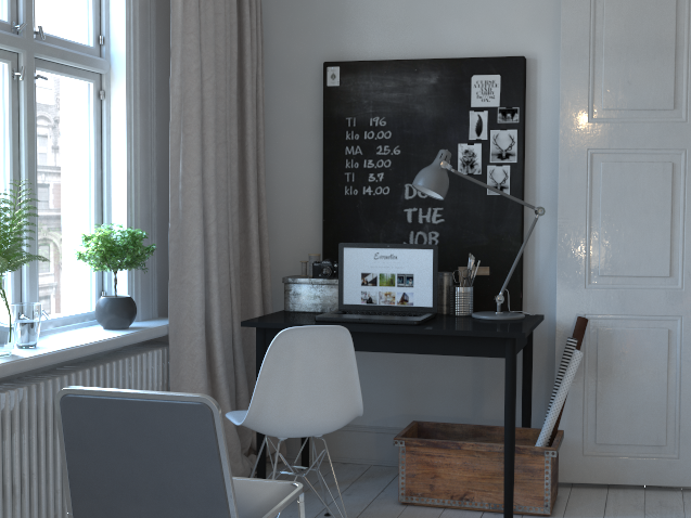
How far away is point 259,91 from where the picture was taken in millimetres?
4549

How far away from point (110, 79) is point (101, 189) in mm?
441

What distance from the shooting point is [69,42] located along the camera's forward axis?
3727 millimetres

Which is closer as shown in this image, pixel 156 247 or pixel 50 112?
pixel 50 112

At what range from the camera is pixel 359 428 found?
15.1 ft

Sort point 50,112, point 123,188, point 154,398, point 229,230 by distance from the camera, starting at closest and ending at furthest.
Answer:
point 154,398 < point 50,112 < point 123,188 < point 229,230

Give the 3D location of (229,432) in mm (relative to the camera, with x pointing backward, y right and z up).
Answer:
(-4136, -491, -741)

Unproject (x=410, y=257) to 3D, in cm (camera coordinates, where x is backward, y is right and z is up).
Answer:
(-412, 28, 1)

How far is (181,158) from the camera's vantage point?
3925mm

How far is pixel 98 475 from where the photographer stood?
2354 mm

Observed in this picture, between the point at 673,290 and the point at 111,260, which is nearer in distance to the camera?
the point at 111,260

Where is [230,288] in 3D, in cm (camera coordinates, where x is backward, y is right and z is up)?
(-425, -50, -13)

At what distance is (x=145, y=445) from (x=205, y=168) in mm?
1920

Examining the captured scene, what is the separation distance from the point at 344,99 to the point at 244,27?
0.55 metres

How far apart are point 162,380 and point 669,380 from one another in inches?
84.6

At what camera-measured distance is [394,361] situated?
15.0 ft

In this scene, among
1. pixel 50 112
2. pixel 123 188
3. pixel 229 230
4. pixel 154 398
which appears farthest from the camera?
pixel 229 230

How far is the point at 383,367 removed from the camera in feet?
15.0

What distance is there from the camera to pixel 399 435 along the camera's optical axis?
3.99 metres

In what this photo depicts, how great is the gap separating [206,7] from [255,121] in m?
0.66

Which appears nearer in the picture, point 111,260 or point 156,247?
point 111,260

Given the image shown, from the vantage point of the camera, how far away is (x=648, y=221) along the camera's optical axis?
13.3ft

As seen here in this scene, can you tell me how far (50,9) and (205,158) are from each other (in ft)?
2.67
